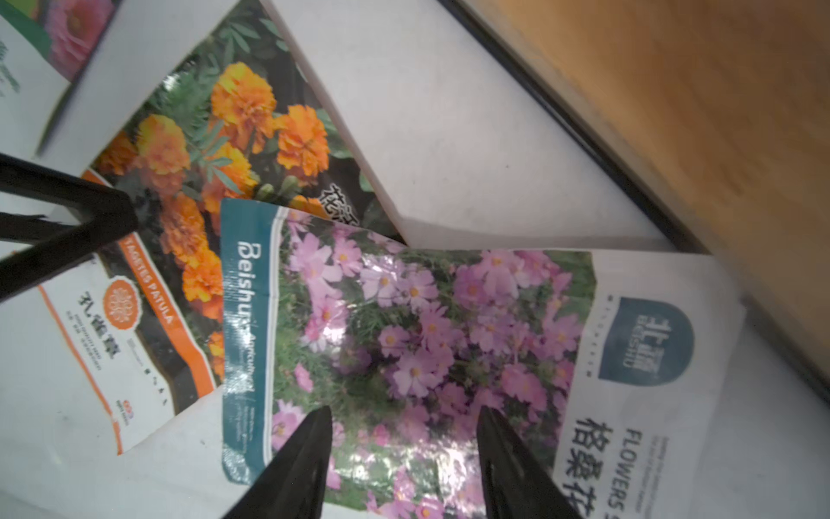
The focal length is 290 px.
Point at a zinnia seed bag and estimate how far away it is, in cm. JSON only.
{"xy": [589, 341], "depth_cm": 9.2}
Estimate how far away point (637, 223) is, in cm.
9.0
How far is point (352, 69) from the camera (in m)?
0.105
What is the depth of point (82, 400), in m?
0.145
